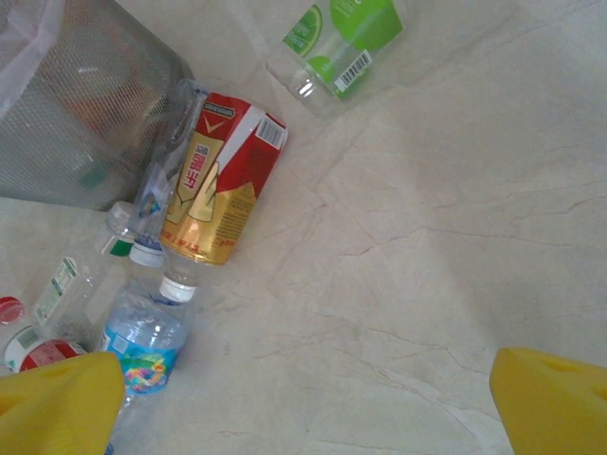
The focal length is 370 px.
(1) If this photo were mirrored horizontally, would the red-and-gold bottle at (223, 179) appear to the left or right of the barcode at (353, 69)?
Solution: Right.
(2) If y grows downward from the top of the photo, does the barcode at (353, 69) have a bigger y than the red-and-gold bottle at (223, 179)?
Solution: No.
